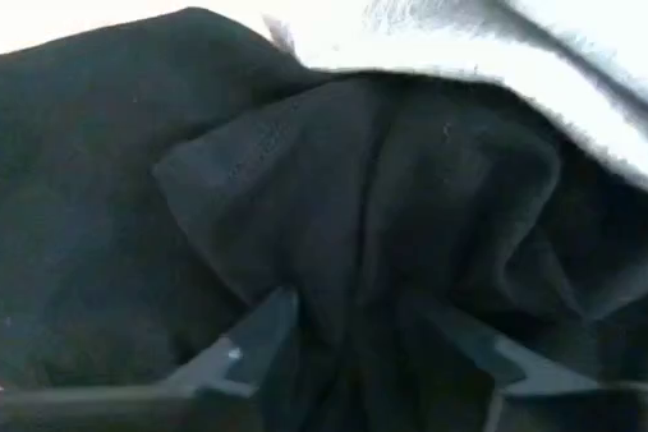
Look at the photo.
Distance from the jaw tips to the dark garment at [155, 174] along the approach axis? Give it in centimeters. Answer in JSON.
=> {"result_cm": 0.8}
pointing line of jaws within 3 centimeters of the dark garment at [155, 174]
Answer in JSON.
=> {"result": false}
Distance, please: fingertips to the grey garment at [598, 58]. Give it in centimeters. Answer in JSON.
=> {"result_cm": 7.9}
